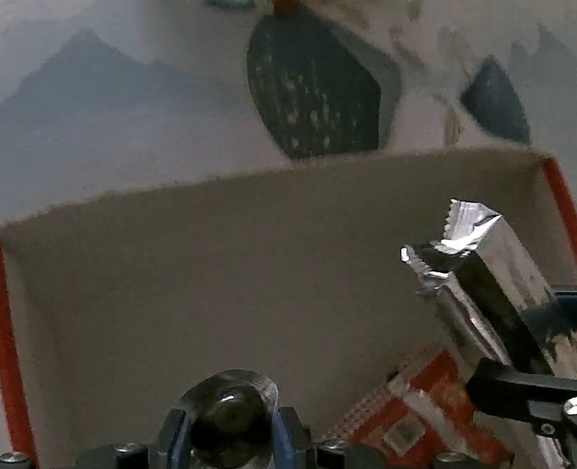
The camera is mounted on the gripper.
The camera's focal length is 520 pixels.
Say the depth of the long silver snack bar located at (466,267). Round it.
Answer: 17 cm
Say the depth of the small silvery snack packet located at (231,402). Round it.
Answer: 14 cm
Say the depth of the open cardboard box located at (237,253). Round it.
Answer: 28 cm
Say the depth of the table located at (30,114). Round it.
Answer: 30 cm
